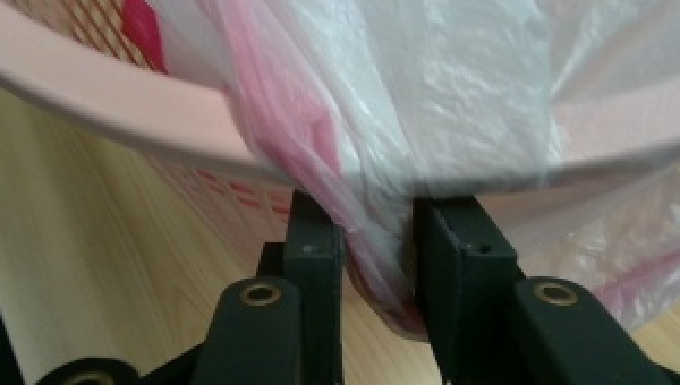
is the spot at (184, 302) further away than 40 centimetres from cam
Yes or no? No.
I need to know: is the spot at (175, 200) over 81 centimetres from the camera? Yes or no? No.
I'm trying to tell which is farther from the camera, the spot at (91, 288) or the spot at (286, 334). The spot at (91, 288).
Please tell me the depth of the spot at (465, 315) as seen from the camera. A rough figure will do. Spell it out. Eight centimetres.
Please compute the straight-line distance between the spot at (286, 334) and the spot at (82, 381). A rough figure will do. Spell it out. Three centimetres.
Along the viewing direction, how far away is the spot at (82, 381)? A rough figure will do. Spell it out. Six centimetres.
